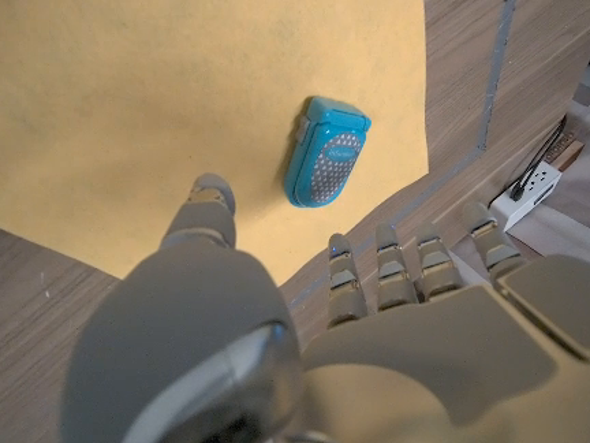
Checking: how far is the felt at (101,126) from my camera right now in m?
Approx. 0.188 metres
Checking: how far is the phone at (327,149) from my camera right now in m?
Approx. 0.242 metres
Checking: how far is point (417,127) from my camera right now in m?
Approx. 0.316 metres
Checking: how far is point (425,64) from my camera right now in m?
Approx. 0.267 metres
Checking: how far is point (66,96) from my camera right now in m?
Approx. 0.173 metres
